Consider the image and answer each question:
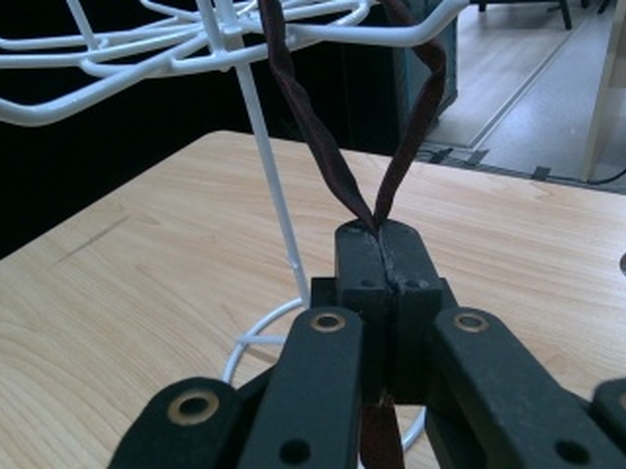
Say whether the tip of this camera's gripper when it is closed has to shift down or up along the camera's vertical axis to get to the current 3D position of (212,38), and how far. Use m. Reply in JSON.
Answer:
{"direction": "up", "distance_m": 0.066}

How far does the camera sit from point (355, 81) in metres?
1.52

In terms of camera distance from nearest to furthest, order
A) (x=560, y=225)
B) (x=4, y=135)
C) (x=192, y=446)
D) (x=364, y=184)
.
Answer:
(x=192, y=446) → (x=560, y=225) → (x=364, y=184) → (x=4, y=135)

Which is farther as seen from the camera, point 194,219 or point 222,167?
point 222,167

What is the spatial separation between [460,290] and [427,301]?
0.23 metres

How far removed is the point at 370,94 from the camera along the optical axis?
5.053 ft

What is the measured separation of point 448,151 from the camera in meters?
1.83

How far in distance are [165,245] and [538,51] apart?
283.6 cm

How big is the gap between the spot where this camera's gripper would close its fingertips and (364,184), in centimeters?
31.5

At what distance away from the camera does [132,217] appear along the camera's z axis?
0.47 meters

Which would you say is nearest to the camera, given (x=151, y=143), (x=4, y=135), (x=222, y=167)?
(x=222, y=167)

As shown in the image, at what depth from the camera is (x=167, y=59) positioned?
0.378 feet

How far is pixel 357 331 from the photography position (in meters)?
0.07

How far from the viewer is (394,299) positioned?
0.08m

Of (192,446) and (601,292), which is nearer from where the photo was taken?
(192,446)

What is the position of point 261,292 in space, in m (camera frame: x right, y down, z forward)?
(-0.039, 0.044, 0.331)

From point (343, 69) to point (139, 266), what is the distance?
1269 millimetres

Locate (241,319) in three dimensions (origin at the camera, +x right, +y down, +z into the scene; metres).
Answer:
(-0.051, 0.062, 0.313)

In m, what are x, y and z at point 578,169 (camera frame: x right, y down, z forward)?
(0.984, -0.243, 1.511)

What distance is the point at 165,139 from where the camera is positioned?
3.190 feet

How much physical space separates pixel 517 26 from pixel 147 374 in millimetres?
3508

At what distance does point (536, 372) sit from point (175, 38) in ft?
0.48

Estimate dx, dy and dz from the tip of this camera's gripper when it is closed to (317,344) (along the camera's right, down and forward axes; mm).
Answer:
(-15, 11, -45)

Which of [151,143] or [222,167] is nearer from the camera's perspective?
[222,167]

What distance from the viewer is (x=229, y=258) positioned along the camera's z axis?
1.226 ft

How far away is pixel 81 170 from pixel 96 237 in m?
0.47

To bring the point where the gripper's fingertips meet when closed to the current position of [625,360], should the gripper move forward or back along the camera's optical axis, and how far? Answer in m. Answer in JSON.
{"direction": "forward", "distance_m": 0.116}
